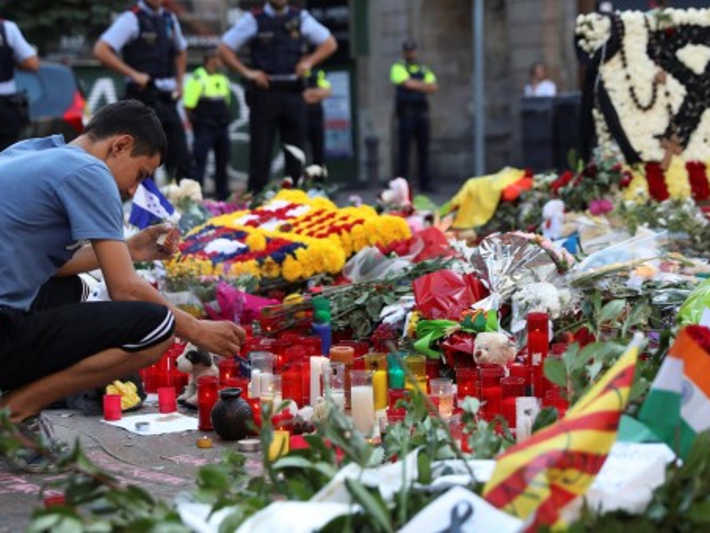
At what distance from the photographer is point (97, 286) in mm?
14097

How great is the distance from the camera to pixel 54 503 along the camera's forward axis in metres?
7.69

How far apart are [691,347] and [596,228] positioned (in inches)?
445

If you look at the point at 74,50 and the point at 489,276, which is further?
the point at 74,50

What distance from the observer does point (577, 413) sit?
24.2 feet

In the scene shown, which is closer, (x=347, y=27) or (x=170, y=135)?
(x=170, y=135)

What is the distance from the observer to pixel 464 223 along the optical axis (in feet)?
69.4

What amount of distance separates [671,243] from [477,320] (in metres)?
4.43

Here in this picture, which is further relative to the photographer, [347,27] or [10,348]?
[347,27]

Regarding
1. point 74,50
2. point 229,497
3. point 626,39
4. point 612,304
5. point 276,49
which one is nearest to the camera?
point 229,497

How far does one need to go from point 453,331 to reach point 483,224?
7.93m

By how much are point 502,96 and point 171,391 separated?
118ft

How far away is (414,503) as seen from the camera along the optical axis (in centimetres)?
729

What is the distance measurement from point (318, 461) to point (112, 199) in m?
2.48

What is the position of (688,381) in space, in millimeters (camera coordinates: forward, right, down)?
(7467, 824, 285)

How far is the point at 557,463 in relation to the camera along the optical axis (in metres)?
7.00

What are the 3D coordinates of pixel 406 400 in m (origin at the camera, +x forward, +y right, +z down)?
(10.24, 0.18, 0.45)

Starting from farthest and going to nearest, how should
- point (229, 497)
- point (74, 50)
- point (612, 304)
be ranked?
point (74, 50)
point (612, 304)
point (229, 497)

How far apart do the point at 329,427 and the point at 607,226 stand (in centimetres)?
1114

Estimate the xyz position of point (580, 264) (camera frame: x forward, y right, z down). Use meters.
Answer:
(14.65, 1.09, -0.01)

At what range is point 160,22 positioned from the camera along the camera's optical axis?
79.4ft

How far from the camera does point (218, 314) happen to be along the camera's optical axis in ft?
50.0

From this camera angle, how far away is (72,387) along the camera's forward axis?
10.4 m
